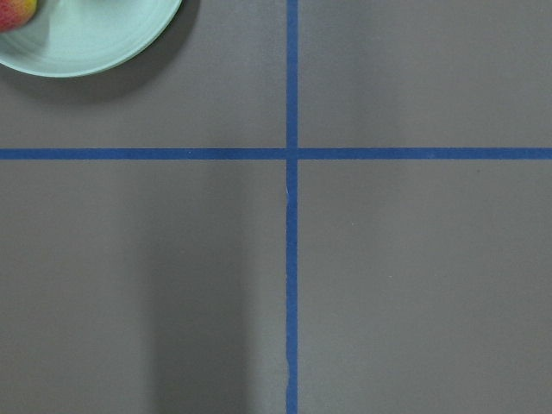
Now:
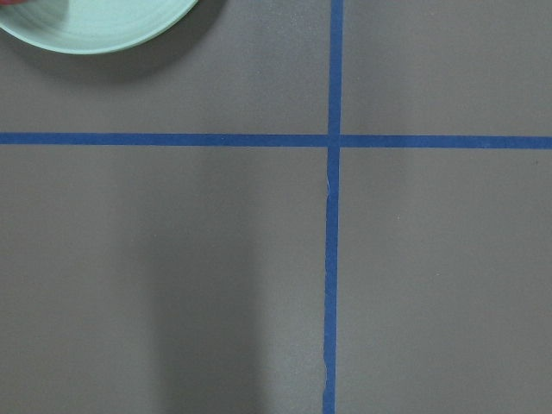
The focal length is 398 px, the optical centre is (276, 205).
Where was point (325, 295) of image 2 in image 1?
[286, 297]
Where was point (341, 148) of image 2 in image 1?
[299, 160]
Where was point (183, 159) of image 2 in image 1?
[154, 171]
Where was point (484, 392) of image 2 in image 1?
[437, 387]
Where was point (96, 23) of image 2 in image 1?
[74, 49]
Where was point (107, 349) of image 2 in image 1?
[82, 351]
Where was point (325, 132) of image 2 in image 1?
[284, 145]
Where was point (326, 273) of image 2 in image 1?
[287, 276]
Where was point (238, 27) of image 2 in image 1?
[204, 51]
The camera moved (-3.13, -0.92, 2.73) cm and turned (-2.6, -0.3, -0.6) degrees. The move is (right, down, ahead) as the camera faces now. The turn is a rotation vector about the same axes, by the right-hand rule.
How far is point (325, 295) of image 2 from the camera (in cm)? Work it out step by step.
In image 1: (286, 297)
Lens distortion: small
Without the rotation = (286, 297) rotated by (2.6, 0.3, 0.6) degrees = (287, 278)
Parallax in x = 287 − 325 = -38 px
Pixels from centre = 287 − 276 = 11 px
Depth = (focal length × move right − pixels from centre × move ahead) ÷ parallax = (398 × (-3.13) − 11 × 2.73) ÷ (-38) = (-1245.74 − 30.03) ÷ (-38) = -1275.77 ÷ (-38) = 33.6 cm
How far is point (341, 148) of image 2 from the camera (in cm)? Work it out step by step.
In image 1: (299, 160)
Lens distortion: small
Without the rotation = (299, 160) rotated by (2.6, 0.3, 0.6) degrees = (302, 142)
Parallax in x = 302 − 341 = -39 px
Pixels from centre = 302 − 276 = 26 px
Depth = (focal length × move right − pixels from centre × move ahead) ÷ parallax = (398 × (-3.13) − 26 × 2.73) ÷ (-39) = (-1245.74 − 70.98) ÷ (-39) = -1316.72 ÷ (-39) = 33.8 cm
